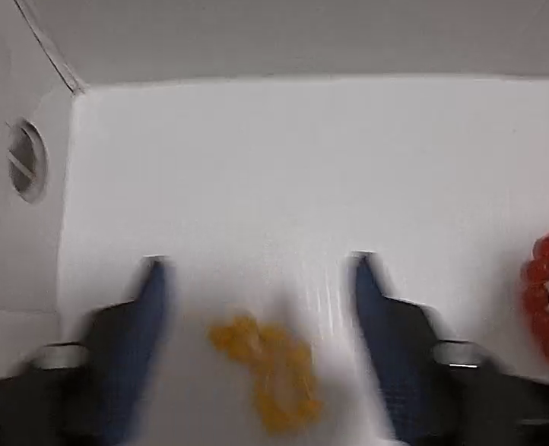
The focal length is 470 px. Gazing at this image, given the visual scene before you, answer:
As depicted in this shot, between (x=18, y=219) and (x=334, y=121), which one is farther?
(x=334, y=121)

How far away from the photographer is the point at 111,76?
211mm

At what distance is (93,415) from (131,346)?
0.020 m

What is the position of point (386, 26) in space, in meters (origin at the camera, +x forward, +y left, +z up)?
(0.191, -0.051, 0.086)

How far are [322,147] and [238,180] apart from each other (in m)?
0.043

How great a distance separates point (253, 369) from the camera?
192mm

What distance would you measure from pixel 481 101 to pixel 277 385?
178 mm

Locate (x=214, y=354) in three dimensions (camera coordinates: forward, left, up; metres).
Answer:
(0.193, 0.025, -0.056)

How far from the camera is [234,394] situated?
18.9 cm

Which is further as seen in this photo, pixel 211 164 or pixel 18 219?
pixel 211 164

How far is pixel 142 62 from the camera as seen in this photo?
204 mm

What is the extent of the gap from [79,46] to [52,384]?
0.536 ft

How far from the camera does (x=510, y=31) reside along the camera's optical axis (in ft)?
0.639

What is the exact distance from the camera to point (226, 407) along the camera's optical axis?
18.8 cm

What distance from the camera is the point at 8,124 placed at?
0.501 feet

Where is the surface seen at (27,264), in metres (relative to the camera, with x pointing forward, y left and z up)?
(0.168, 0.097, -0.019)

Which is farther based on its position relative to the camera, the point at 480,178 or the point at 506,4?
the point at 480,178

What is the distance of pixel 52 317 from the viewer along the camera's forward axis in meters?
0.187

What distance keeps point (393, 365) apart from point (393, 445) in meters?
0.122

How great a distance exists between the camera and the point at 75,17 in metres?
0.166

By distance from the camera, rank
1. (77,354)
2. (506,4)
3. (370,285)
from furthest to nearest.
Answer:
(506,4), (370,285), (77,354)

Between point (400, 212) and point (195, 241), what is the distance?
9.4cm

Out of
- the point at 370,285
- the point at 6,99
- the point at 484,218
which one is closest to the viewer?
the point at 370,285
